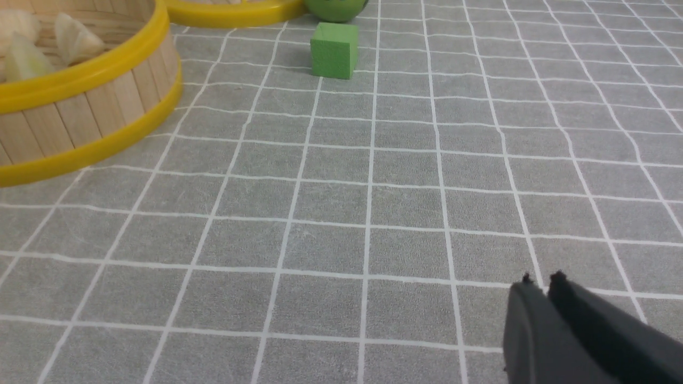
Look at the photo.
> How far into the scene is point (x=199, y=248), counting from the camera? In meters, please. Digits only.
0.232
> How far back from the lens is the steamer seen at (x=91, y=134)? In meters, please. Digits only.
0.274
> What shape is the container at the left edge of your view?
Round, with straight sides
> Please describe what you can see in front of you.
I see a grey tiled surface with pale grout lines, mostly empty. At the upper left is a container with wooden slat sides and yellow bands, holding some pale items, and part of another yellow-rimmed object is behind it. Near the top there is a small green block with a rounded green object behind it, and a dark part of my gripper shows at the lower right.
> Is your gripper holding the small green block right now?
No, the green block is sitting on the tiled surface away from my gripper.
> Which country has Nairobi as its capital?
Nairobi is the capital of Kenya.
